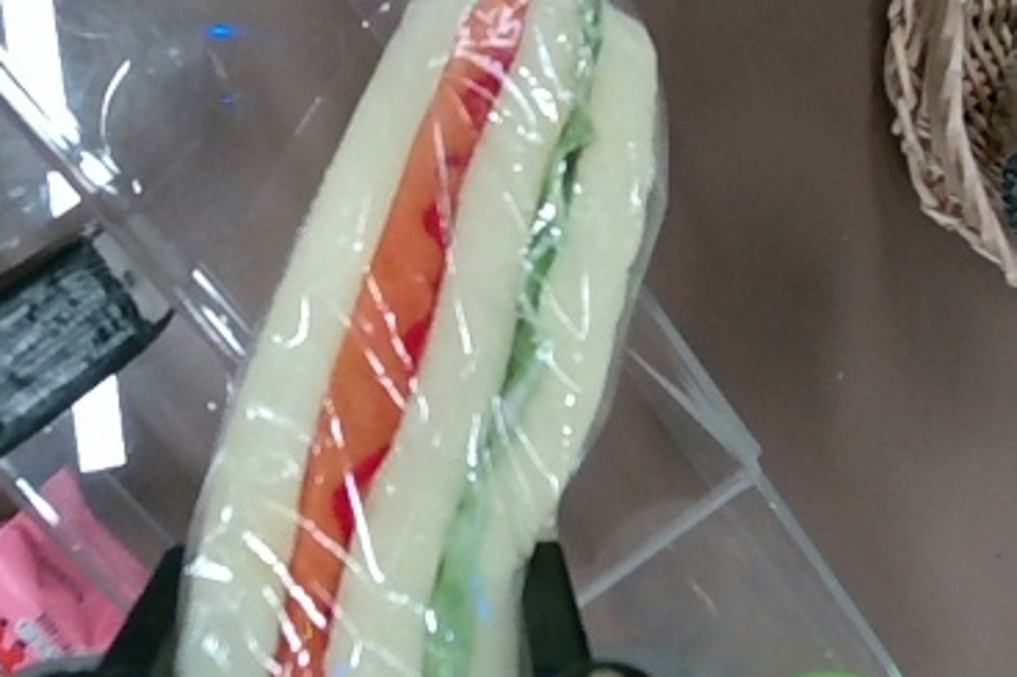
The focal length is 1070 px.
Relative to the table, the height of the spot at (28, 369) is 6 in.
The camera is 14 in above the table.
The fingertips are 8 in off the table.
